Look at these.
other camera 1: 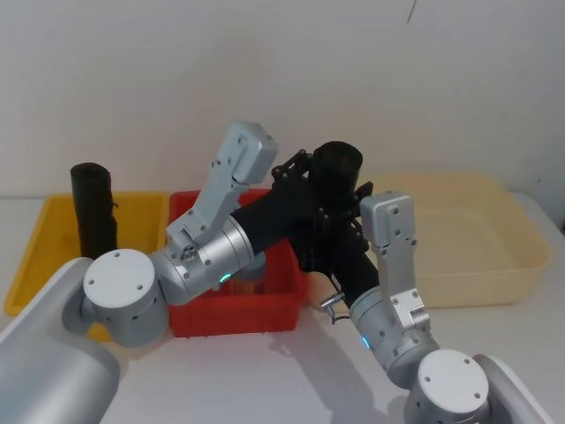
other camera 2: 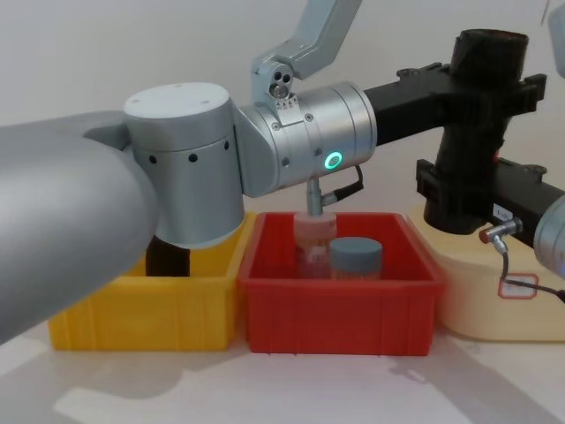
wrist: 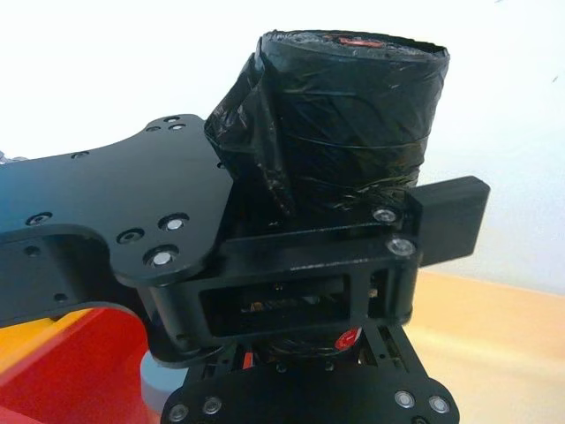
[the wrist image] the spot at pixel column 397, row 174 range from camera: 3.4 inches
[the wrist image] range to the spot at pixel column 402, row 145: 3.3 inches
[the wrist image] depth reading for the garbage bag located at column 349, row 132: 3.1 inches
